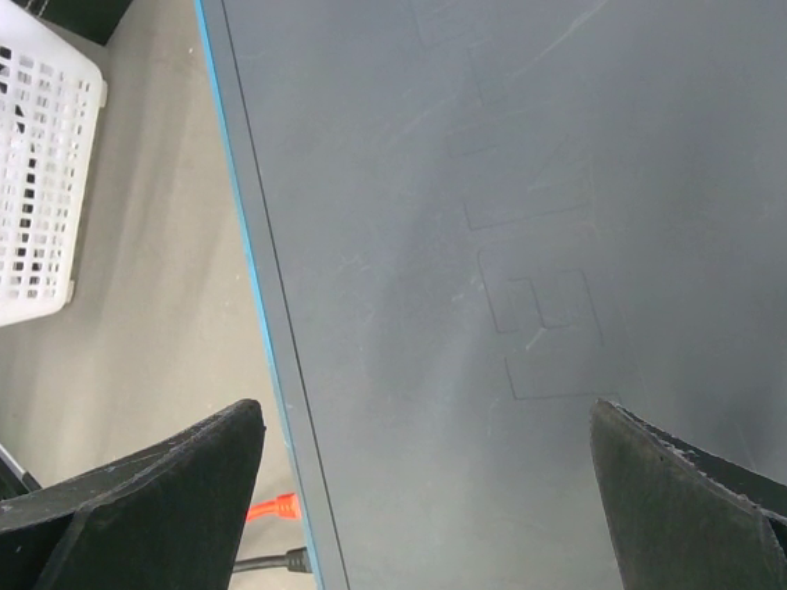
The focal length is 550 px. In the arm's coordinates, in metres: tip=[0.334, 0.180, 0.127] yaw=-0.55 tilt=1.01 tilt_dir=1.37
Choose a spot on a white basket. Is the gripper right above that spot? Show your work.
White basket: at (49, 86)
Where the gripper would land: (512, 398)
Offset right in the image ≈ -0.332 m
Offset up in the image ≈ 0.201 m
Image right, in the arm's axes = (cos(yaw), sin(yaw)) = (cos(-0.55), sin(-0.55)) = (0.853, -0.523)
Image up, in the arm's axes = (-sin(yaw), cos(yaw)) = (0.523, 0.853)
Move = offset right × image right + offset up × image up = -0.332 × (0.853, -0.523) + 0.201 × (0.523, 0.853) = (-0.178, 0.345) m
Goal = tip + move = (0.334, 0.180) + (-0.178, 0.345) = (0.156, 0.525) m
Distance to move = √((-0.178)² + 0.345²) = 0.388 m
Lined up (within 0.02 m)? 0.388 ≥ 0.02, so no
